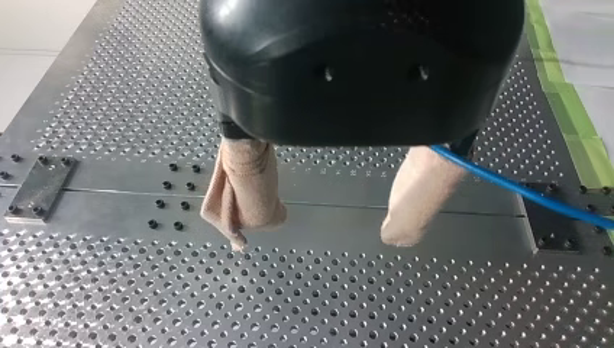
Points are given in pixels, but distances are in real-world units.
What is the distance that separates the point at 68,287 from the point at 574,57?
2.689 ft

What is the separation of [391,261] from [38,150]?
1.611 feet

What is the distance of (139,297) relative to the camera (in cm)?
46.7

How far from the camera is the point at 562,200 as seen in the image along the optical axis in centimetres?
55.1

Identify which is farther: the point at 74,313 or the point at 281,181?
the point at 281,181

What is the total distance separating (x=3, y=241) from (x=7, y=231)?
14 mm

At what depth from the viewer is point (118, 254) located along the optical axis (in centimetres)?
50.0

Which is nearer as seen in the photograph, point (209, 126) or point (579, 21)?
point (209, 126)

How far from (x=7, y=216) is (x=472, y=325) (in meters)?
0.542

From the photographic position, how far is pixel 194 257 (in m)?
0.498

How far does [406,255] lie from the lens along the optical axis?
19.74 inches

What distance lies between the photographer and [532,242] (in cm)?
51.2

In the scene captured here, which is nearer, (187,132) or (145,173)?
(145,173)

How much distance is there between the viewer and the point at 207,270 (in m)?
0.492

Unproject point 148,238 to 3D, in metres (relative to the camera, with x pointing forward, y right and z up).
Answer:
(0.513, -0.190, -0.059)

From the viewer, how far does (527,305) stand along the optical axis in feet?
1.528

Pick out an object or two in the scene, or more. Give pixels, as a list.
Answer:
- cable (522, 190)

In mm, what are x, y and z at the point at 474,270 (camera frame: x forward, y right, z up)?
(491, 180, -92)
